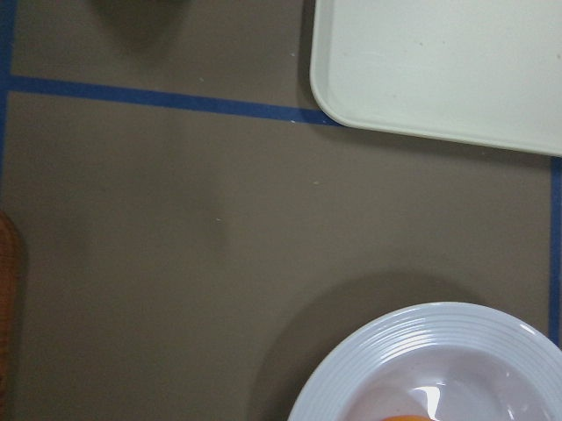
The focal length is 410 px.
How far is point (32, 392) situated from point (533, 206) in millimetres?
387

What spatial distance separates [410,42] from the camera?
312 mm

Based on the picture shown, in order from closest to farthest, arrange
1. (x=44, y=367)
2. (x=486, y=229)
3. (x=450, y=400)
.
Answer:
(x=44, y=367)
(x=450, y=400)
(x=486, y=229)

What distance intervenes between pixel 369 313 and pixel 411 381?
5.4cm

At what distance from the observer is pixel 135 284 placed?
0.924 feet

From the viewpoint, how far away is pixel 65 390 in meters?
0.269

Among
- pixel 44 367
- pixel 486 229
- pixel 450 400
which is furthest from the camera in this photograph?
pixel 486 229

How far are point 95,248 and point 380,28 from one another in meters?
0.263

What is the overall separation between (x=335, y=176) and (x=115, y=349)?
0.196 metres

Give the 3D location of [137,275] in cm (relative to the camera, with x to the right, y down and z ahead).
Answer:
(-9.9, 4.4, 28.2)

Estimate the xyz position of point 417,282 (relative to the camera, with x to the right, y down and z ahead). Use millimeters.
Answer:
(103, 53, 308)

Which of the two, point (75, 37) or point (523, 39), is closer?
point (75, 37)

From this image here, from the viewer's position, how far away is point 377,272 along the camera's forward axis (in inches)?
11.99

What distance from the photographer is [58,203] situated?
0.278 m

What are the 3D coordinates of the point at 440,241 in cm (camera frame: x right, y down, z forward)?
(12.2, 2.3, 31.2)

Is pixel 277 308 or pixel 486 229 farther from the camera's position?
pixel 486 229

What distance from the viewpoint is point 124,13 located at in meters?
0.288

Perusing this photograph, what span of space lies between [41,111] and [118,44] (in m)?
0.071

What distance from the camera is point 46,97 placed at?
0.920 ft

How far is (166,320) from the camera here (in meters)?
0.283

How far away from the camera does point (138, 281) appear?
0.282m

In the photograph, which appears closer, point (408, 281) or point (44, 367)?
point (44, 367)

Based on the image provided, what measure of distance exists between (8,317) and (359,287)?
0.235 metres
